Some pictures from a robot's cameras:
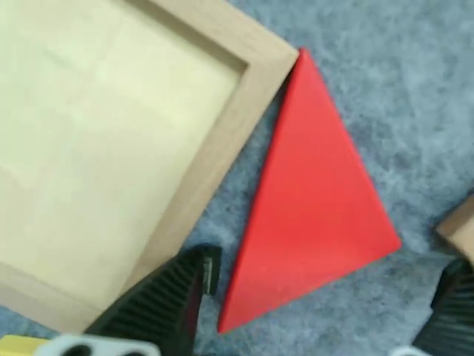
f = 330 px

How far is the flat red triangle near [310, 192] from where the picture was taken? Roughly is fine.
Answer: approx. 10 centimeters
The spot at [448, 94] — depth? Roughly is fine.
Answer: approx. 10 centimeters
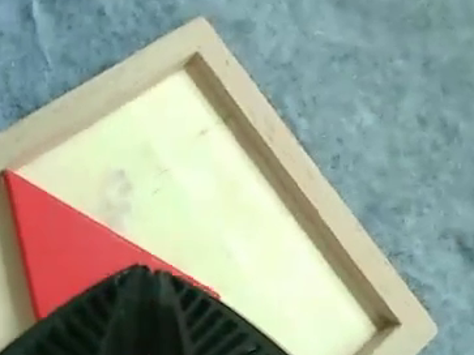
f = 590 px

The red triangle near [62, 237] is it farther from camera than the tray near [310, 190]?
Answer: no
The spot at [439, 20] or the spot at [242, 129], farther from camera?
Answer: the spot at [439, 20]
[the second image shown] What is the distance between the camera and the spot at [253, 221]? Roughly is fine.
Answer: approx. 18 centimeters
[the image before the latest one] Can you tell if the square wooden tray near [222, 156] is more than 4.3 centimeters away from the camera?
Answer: yes
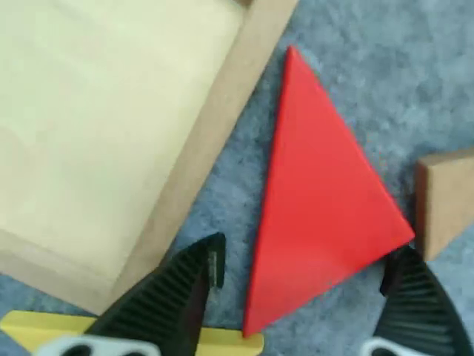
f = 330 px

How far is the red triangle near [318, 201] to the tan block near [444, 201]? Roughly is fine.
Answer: approx. 4 centimeters
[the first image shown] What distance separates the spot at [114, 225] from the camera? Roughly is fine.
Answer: approx. 11 centimeters
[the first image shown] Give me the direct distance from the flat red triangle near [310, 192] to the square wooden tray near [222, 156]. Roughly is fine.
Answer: approx. 3 centimeters
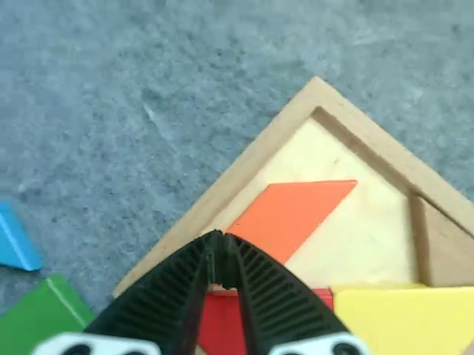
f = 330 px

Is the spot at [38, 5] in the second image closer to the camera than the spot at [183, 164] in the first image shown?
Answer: no
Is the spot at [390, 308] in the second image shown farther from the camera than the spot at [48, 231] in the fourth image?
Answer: yes
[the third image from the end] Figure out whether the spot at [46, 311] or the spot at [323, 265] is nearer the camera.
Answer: the spot at [46, 311]
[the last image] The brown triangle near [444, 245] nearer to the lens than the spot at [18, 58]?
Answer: yes
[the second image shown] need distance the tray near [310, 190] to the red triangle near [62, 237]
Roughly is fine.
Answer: approx. 8 centimeters
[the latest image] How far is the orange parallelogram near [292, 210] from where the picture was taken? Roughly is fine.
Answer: approx. 13 centimeters
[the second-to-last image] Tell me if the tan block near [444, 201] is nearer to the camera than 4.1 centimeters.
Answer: no
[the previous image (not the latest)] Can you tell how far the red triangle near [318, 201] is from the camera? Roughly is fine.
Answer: approx. 10 centimeters
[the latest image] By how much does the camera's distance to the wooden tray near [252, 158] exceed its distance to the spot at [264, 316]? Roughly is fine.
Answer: approx. 5 centimeters
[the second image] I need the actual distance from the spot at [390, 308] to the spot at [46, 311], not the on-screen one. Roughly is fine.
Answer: approx. 10 centimeters
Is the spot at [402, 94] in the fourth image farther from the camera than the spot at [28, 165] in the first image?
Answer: yes
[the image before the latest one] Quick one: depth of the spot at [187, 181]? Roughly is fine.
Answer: approx. 10 centimeters
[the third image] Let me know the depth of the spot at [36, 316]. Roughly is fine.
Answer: approx. 12 centimeters
